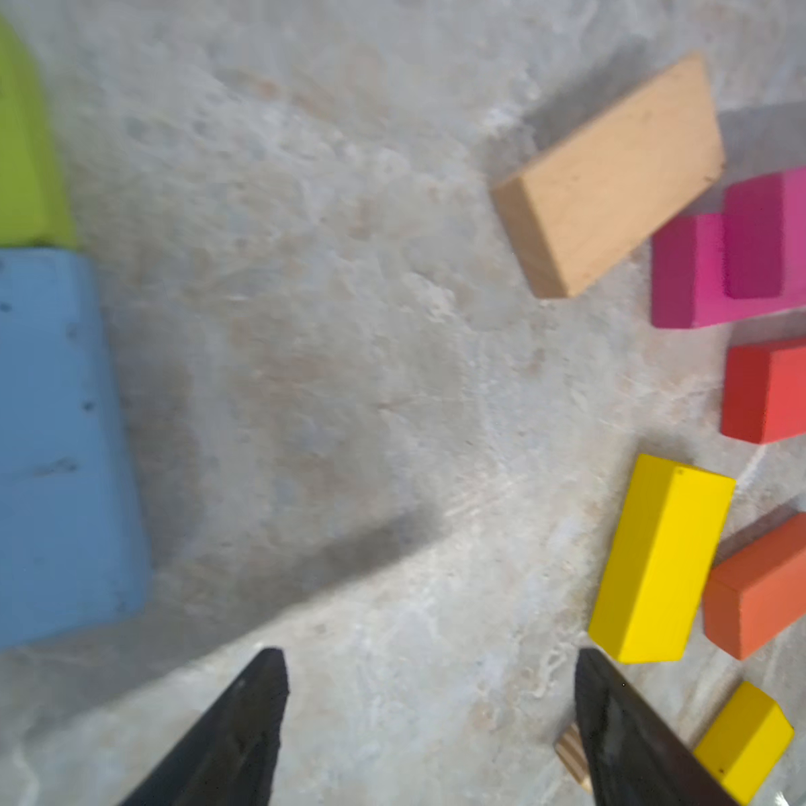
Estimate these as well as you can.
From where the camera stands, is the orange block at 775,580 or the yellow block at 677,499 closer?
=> The yellow block.
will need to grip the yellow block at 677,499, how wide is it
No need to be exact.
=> 3 centimetres.
